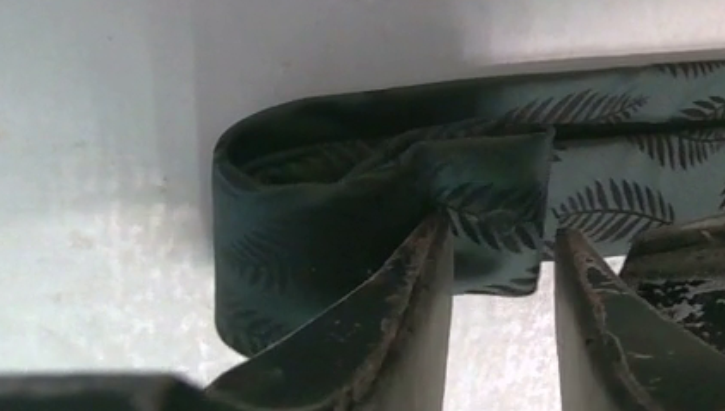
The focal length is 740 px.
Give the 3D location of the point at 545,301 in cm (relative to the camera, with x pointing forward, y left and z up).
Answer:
(20.0, -5.1, -2.7)

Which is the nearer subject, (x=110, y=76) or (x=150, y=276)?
(x=110, y=76)

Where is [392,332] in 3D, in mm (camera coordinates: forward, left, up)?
(92, -4, -15)

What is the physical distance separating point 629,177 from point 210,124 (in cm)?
9.7

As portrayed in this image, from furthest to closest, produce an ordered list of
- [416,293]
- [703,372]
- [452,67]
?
1. [452,67]
2. [416,293]
3. [703,372]

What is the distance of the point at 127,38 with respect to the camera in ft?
0.443

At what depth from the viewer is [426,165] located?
0.446 ft

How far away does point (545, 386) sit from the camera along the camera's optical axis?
21.9 centimetres

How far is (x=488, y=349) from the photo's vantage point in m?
0.203

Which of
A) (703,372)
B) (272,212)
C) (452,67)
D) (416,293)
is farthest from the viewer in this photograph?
(452,67)

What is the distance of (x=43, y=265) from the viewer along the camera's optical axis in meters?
0.153

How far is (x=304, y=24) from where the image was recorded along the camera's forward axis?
5.58 inches

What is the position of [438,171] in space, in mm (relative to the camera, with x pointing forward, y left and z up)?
(136, -14, 6)

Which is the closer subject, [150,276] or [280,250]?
[280,250]

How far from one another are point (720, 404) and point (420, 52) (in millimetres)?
102

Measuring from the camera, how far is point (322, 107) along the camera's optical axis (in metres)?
0.148

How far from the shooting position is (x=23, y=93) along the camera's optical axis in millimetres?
135

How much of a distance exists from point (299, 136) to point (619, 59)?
0.077 metres

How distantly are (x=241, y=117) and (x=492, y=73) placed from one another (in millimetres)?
53

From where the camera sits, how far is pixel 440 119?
0.155m

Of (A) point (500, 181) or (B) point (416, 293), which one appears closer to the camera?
(B) point (416, 293)

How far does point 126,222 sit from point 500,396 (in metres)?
0.117
